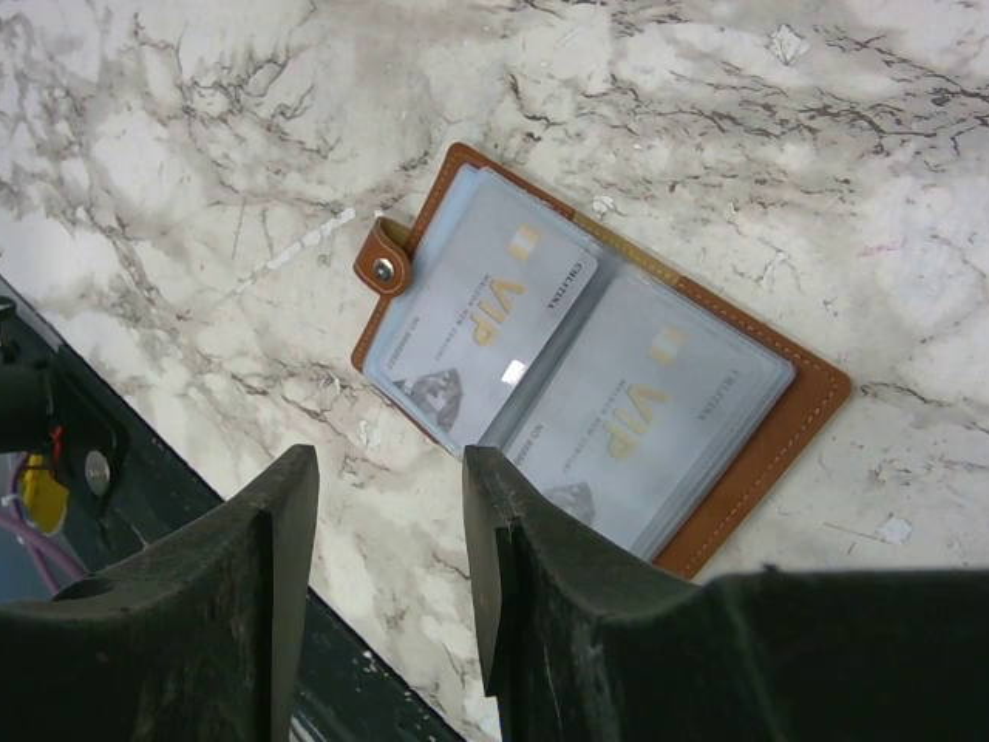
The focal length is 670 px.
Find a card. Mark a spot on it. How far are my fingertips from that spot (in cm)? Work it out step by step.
Where the fingertips would meet: pixel (391, 458), depth ≈ 14.9 cm
Card: pixel (496, 292), depth ≈ 24.0 cm
Ahead = object depth - fingertip depth = 24.0 - 14.9 = 9.1 cm
Right of the fingertips ≈ 3.3 cm
Down from the fingertips ≈ -4.8 cm
Total distance = √(ahead² + right² + down²) = √(9.1² + 3.3² + (-4.8)²) = 10.8 cm
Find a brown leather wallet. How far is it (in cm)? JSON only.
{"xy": [815, 394], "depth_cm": 18.9}
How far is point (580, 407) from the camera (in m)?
0.23
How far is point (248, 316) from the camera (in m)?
0.35
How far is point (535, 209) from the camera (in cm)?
23.0
